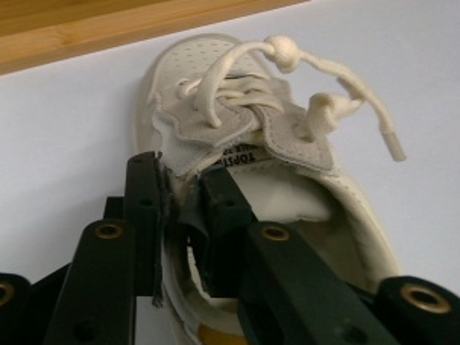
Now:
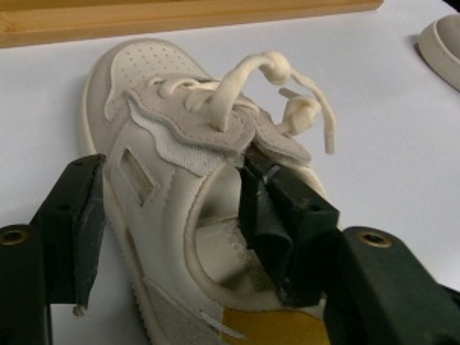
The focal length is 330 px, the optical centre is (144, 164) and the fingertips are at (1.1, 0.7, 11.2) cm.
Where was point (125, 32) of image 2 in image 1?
[178, 29]
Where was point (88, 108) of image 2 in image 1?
[136, 113]
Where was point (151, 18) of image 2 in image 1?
[203, 11]
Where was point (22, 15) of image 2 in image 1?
[77, 26]
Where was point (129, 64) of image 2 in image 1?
[173, 65]
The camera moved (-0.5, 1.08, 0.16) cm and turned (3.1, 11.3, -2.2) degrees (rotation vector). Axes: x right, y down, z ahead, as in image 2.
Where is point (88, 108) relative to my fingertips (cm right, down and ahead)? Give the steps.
In image 1: (136, 113)
Lens distortion: small
Corrected for the turn = (136, 113) rotated by (-3.1, -11.3, 2.2) degrees = (72, 129)
Parallax in y = 129 − 108 = 21 px
Pixels from centre = 129 − 164 = -35 px
Depth = (focal length × move down − pixels from centre × move ahead) / parallax = (330 × 1.08 − (-35) × 0.16) / 21 = (356.4 − (-5.6)) / 21 = 362 / 21 = 17.2 cm
Right of the camera = (x − centre x) × depth / focal length = (88 − 144) × 17.2 / 330 = -2.9 cm
Down from the camera = (y − centre y) × depth / focal length = (108 − 164) × 17.2 / 330 = -2.9 cm
From the fingertips = (right, down, depth) − fingertips = (-2.9, -2.9, 17.2) − (1.1, 0.7, 11.2) = (-4.0, -3.6, 6.0) cm
Would the fingertips close on that exact spot? no
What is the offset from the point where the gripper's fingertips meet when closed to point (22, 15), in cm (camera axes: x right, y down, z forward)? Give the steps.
In image 1: (77, 26)
Lens distortion: small
Corrected for the turn = (77, 26) rotated by (-3.1, -11.3, 2.2) degrees = (13, 35)
Parallax in y = 35 − 15 = 20 px
Pixels from centre = 35 − 164 = -129 px
Depth = (focal length × move down − pixels from centre × move ahead) / parallax = (330 × 1.08 − (-129) × 0.16) / 20 = (356.4 − (-20.64)) / 20 = 377.04 / 20 = 18.9 cm
Right of the camera = (x − centre x) × depth / focal length = (22 − 144) × 18.9 / 330 = -7.0 cm
Down from the camera = (y − centre y) × depth / focal length = (15 − 164) × 18.9 / 330 = -8.5 cm
From the fingertips = (right, down, depth) − fingertips = (-7.0, -8.5, 18.9) − (1.1, 0.7, 11.2) = (-8.1, -9.2, 7.7) cm
Would the fingertips close on that exact spot? no
